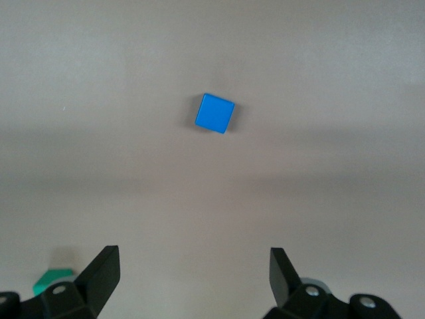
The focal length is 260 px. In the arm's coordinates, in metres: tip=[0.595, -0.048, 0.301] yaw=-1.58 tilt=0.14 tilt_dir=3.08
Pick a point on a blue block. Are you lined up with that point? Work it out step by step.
Blue block: pixel (214, 112)
Spot straight below the gripper: (207, 150)
Offset right in the picture ≈ 0.013 m
Offset up in the picture ≈ 0.071 m
Picture right, in the arm's axes = (cos(yaw), sin(yaw)) = (cos(-1.58), sin(-1.58)) = (-0.009, -1.000)
Picture up, in the arm's axes = (-sin(yaw), cos(yaw)) = (1.000, -0.009)
Move = offset right × picture right + offset up × picture up = 0.013 × (-0.009, -1.000) + 0.071 × (1.000, -0.009) = (0.071, -0.014) m
New position = tip + move = (0.595, -0.048) + (0.071, -0.014) = (0.666, -0.062) m
Distance to move = √(0.071² + (-0.014)²) = 0.072 m
Lined up (within 0.02 m)? 0.072 ≥ 0.02, so no
